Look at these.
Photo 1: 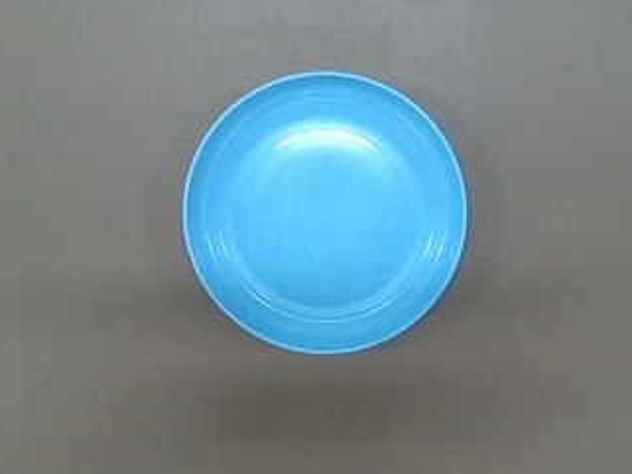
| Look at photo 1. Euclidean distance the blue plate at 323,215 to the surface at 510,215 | 136 mm |
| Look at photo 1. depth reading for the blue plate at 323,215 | 549 mm |
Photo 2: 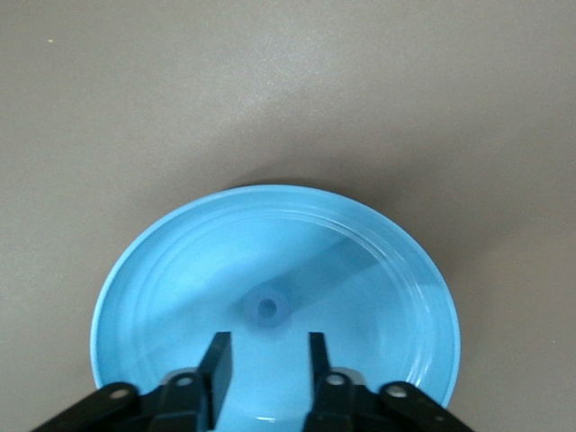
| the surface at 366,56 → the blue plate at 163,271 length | 155 mm |
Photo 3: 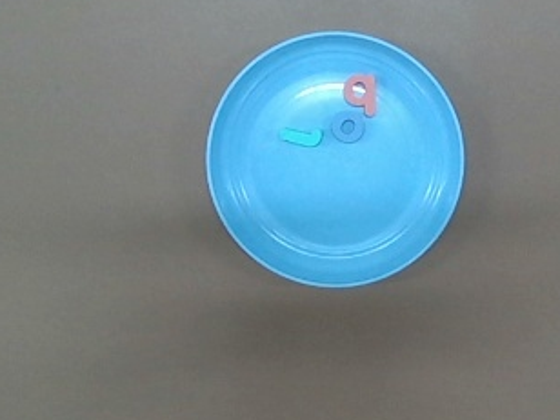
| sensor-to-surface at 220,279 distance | 591 mm |
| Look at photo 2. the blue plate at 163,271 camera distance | 190 mm |
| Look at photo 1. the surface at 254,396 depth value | 577 mm |
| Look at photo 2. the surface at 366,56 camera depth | 174 mm |
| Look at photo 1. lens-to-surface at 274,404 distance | 578 mm |
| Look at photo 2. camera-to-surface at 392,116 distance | 181 mm |
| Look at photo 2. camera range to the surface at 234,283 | 196 mm |
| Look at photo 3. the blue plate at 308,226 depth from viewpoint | 567 mm |
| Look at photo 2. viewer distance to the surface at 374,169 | 187 mm |
